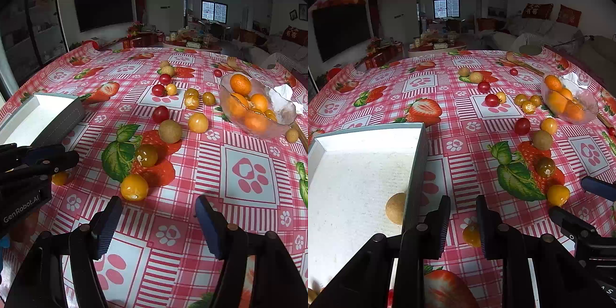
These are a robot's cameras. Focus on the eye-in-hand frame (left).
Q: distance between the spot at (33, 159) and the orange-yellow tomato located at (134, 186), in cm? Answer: approx. 11.3 cm
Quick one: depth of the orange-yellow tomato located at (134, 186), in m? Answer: approx. 0.115 m
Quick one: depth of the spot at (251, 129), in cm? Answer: approx. 14.9 cm
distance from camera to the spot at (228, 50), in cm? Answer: approx. 251.2 cm
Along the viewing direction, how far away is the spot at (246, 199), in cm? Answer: approx. 11.8 cm
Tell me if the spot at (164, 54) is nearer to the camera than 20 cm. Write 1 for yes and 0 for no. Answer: 0
